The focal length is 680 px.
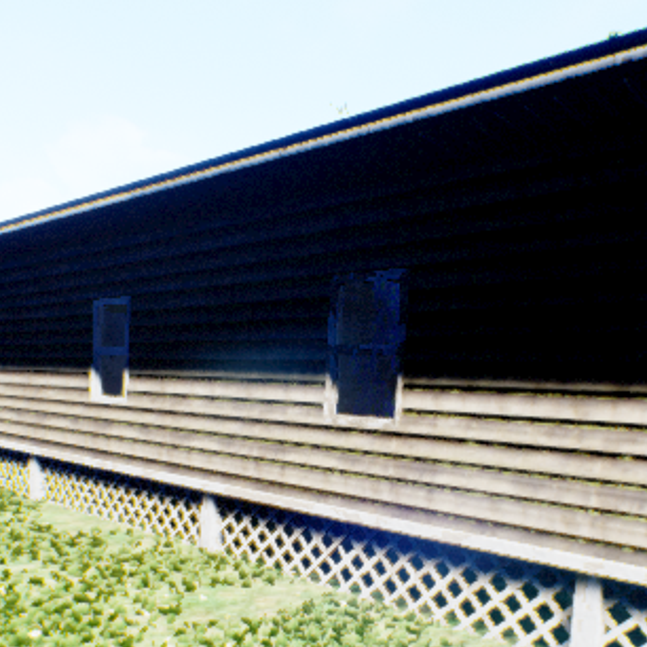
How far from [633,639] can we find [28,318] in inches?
431

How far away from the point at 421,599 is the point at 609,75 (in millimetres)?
4648

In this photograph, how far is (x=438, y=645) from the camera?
5.44m

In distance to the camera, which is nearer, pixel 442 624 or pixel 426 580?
pixel 442 624

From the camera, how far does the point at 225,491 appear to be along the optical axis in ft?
26.8

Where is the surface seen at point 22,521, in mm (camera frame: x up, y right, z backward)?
(-2974, -4502, -9819)

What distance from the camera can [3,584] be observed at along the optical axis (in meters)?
6.52

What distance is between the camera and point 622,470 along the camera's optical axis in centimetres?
516

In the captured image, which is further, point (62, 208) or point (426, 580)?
point (62, 208)

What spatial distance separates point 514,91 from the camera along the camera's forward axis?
4.92m

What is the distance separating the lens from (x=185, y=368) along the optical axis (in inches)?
361

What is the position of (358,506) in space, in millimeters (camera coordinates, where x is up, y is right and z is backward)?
(-1938, 370, -6888)

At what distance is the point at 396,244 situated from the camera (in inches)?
276

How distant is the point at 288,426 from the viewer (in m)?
7.72

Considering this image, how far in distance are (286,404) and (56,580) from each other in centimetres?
315

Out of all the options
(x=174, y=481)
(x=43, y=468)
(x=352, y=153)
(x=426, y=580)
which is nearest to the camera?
(x=352, y=153)

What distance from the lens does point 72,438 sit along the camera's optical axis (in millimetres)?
11062

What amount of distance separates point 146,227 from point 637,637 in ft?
26.4

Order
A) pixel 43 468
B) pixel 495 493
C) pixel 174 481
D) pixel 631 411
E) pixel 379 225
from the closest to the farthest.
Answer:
pixel 631 411 < pixel 495 493 < pixel 379 225 < pixel 174 481 < pixel 43 468

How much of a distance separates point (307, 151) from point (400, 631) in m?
4.34

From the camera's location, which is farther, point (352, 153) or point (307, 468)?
point (307, 468)

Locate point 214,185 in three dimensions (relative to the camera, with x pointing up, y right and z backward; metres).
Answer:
(1.35, -1.11, -7.38)

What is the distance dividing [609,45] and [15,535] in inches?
331
